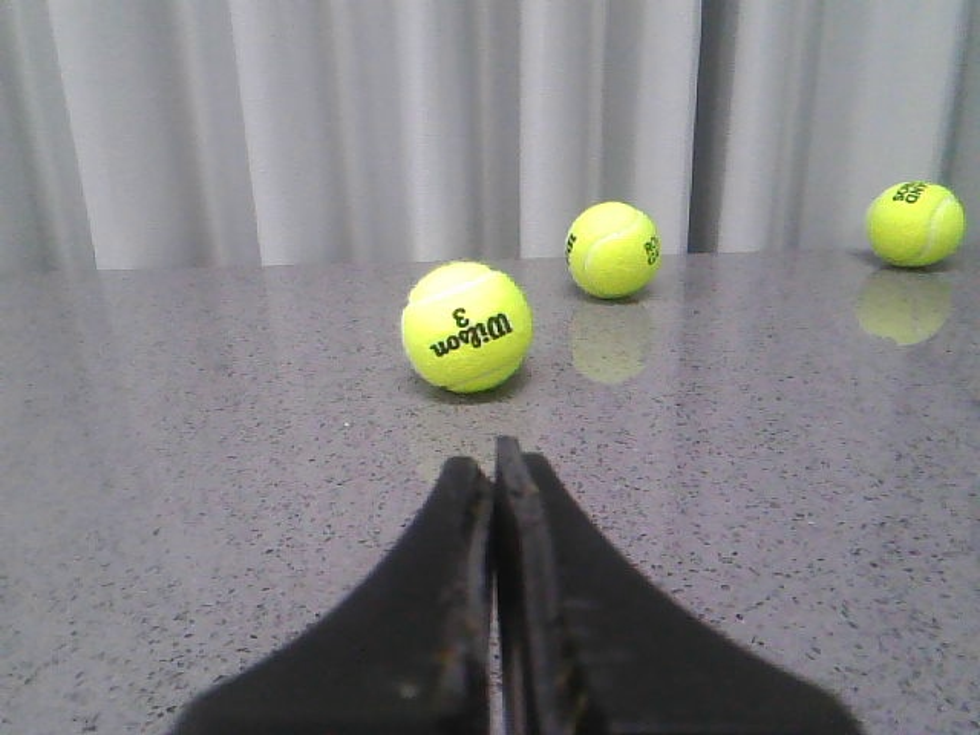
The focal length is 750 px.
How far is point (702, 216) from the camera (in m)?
0.677
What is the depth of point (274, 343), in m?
0.480
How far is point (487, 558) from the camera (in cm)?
10.0
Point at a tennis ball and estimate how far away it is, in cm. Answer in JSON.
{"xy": [467, 325], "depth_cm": 36.4}
